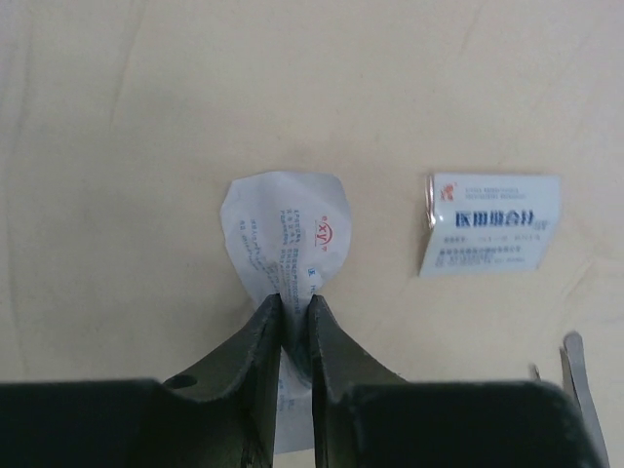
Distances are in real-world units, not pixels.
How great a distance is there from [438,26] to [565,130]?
0.079m

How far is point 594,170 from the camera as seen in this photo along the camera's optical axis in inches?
7.22

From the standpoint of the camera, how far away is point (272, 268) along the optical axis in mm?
135

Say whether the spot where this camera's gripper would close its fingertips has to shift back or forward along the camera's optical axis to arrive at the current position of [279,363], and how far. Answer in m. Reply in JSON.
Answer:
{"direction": "back", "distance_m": 0.021}

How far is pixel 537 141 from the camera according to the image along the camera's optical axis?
6.81 inches

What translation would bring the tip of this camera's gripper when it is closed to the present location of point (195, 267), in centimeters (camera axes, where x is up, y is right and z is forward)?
(1.3, -3.8, -0.4)

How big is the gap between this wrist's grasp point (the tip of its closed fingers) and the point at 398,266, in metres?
0.047

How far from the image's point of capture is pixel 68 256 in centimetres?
13.3

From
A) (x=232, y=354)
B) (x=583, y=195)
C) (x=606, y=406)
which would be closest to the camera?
(x=232, y=354)

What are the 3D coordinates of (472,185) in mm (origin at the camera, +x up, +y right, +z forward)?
(22, 65, 160)

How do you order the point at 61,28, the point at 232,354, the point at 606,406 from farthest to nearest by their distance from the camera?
the point at 606,406
the point at 61,28
the point at 232,354

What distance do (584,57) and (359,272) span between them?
0.144m

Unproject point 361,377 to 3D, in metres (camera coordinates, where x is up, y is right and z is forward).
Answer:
(-0.027, 0.008, 0.072)

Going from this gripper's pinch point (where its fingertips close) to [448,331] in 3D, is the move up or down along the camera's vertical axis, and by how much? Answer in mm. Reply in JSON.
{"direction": "down", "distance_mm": 20}

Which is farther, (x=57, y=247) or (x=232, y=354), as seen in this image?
(x=57, y=247)

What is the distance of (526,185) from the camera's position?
0.549 feet

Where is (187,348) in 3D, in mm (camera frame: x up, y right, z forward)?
(-43, -51, 148)

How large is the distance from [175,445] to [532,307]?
0.191 metres

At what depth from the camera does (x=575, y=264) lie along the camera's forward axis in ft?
0.622

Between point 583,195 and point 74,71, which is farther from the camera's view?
point 583,195

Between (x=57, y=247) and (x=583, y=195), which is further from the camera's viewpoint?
(x=583, y=195)

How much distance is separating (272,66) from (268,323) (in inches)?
3.65

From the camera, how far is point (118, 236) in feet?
0.445

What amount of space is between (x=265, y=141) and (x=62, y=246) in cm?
8.1

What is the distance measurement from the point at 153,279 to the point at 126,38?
8.4cm

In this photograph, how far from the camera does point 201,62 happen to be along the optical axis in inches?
5.27

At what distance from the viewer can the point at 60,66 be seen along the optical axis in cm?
12.4
